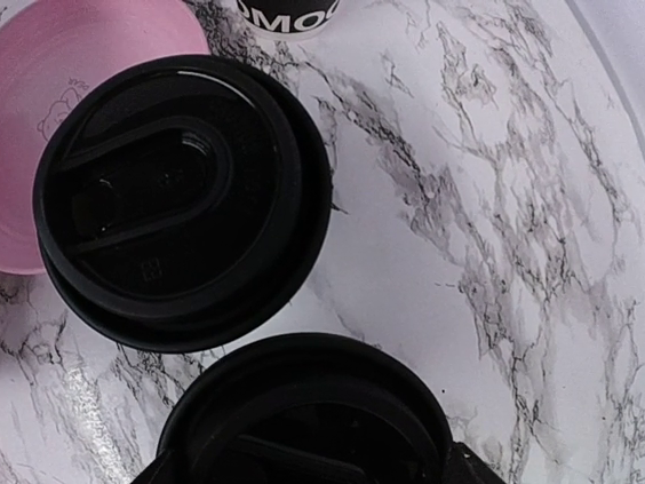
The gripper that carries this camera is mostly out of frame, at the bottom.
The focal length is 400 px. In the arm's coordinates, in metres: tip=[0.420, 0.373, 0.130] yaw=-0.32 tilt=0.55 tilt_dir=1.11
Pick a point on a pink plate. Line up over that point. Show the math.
Pink plate: at (63, 46)
Where the gripper would land: (314, 471)
Error right in the image ≈ -0.161 m
Error up in the image ≈ 0.218 m
Image right, in the arm's axes = (cos(yaw), sin(yaw)) = (cos(-0.32), sin(-0.32)) = (0.949, -0.315)
Image up, in the arm's axes = (-sin(yaw), cos(yaw)) = (0.315, 0.949)
Move = error right × image right + error up × image up = -0.161 × (0.949, -0.315) + 0.218 × (0.315, 0.949) = (-0.084, 0.258) m
Goal = tip + move = (0.420, 0.373) + (-0.084, 0.258) = (0.336, 0.631) m
Length of the move = √((-0.084)² + 0.258²) = 0.271 m
Lined up before moving (within 0.02 m)? 0.271 ≥ 0.02, so no
